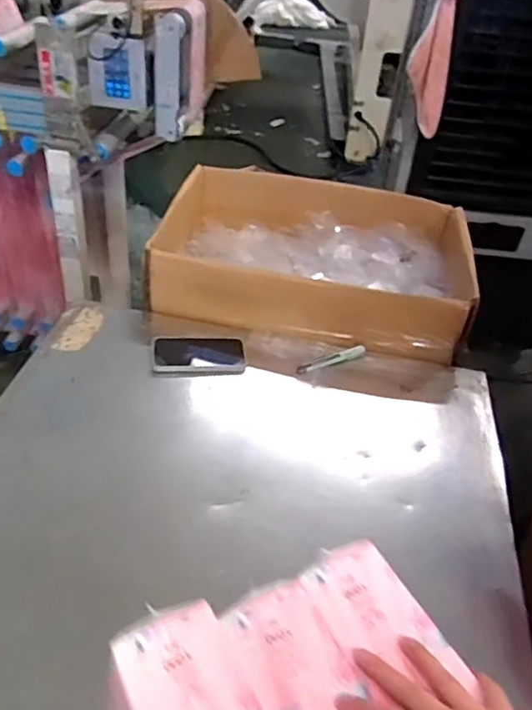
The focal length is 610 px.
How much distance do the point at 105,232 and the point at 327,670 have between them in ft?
5.19

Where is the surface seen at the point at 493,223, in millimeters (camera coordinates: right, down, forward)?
(772, -447, 2073)

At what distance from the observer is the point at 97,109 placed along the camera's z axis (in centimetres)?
132.9

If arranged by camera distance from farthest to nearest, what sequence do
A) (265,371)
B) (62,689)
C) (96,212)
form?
1. (96,212)
2. (265,371)
3. (62,689)

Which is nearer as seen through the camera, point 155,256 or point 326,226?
point 155,256

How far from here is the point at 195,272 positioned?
1.03m

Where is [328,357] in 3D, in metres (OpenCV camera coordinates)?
(0.104, 0.003, 1.016)

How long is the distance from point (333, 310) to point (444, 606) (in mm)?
487

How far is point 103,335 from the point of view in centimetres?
99.2

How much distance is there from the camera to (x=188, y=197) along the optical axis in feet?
4.13

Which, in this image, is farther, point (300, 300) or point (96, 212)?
point (96, 212)

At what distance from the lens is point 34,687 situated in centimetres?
58.4

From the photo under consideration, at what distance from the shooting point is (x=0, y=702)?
568mm

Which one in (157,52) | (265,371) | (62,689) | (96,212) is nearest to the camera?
(62,689)

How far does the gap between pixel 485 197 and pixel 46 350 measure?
162.2 centimetres

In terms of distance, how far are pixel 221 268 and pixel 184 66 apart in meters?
0.56

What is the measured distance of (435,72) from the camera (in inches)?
67.09

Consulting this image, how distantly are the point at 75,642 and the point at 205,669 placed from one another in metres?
0.20

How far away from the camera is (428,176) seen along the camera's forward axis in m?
2.00

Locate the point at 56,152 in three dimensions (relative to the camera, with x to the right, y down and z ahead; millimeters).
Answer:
(-465, -449, 1333)

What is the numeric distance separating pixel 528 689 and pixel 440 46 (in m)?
1.56

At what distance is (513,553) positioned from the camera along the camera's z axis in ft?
2.51

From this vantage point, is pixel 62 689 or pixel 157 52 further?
pixel 157 52
